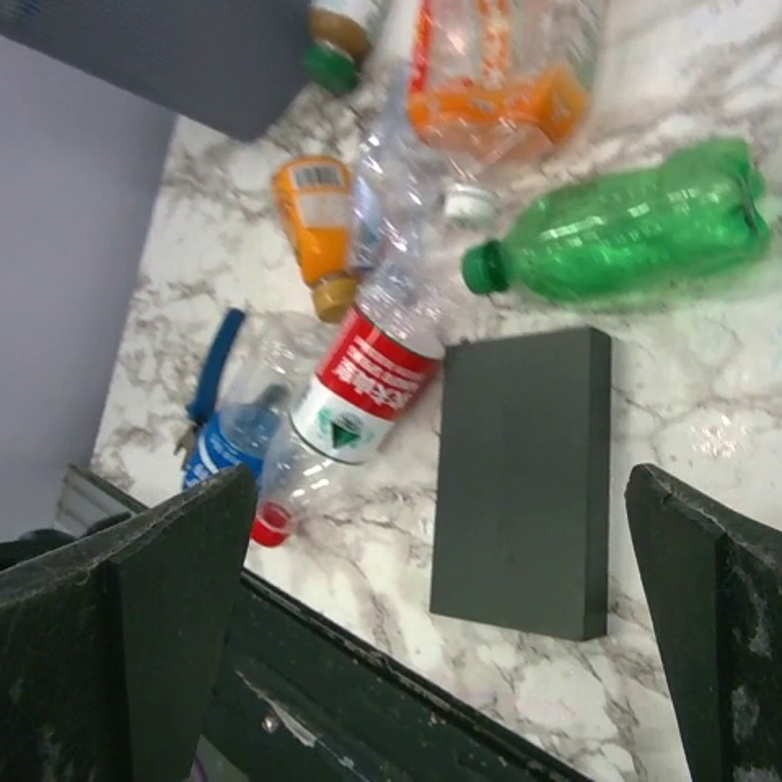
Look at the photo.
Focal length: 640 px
[request] Would a gripper entering from the right border of the photo reach the red cap seen at [271, 525] sooner than one entering from the left border?
[reply] No
[request] A shout from the camera bounces off each object. Which of the green bottle seen at [611, 235] or the red cap seen at [271, 525] sends its echo back slower?
[reply] The red cap
[request] If a box is put right beside the green bottle seen at [611, 235] on its left-hand side in the picture, is it horizontally closer to the red cap seen at [271, 525] than the green bottle seen at [611, 235] is?
[reply] Yes
[request] A laser rangefinder at the camera fires one pulse that strikes both the red cap seen at [271, 525] and the green bottle seen at [611, 235]. Does the reflection off the red cap seen at [271, 525] come back earlier?
[reply] No
[request] To move the green bottle seen at [611, 235] away from the middle of the image, do I slide it left or right?
[reply] Right
